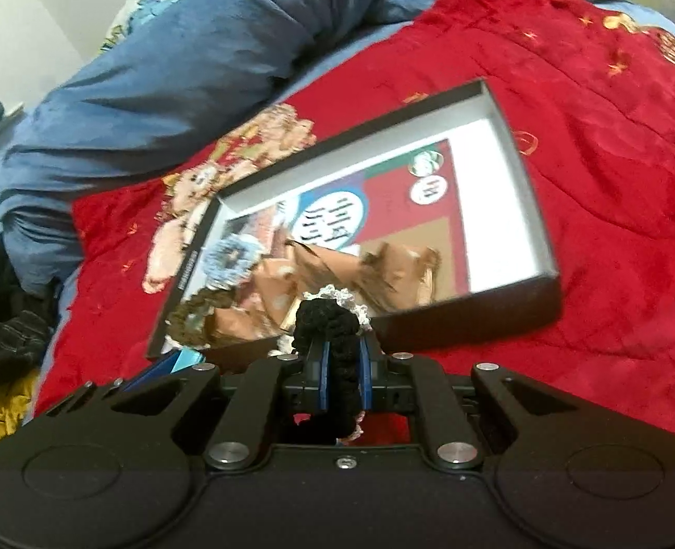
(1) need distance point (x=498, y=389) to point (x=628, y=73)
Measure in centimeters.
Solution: ~33.4 cm
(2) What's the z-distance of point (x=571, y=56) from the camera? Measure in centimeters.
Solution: Approximately 29.6 cm.
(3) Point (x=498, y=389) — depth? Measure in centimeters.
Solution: 7.8 cm.
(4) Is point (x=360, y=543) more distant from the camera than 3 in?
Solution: No.
